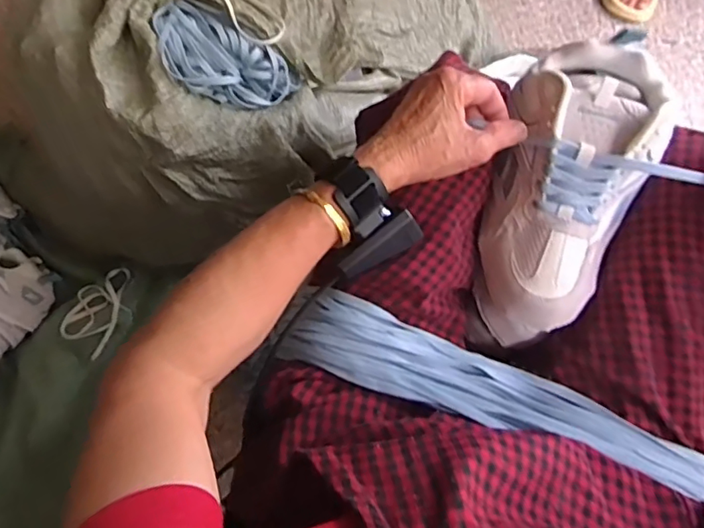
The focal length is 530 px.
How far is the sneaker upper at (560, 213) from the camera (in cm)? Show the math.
Edges: (591, 41), (524, 343)
True size ≈ 25.6 cm
Apparent size = √((591 − 524)² + (343 − 41)²) = 309 px
Depth = focal length × true size / apparent size = 530 × 25.6 / 309 = 43.9 cm
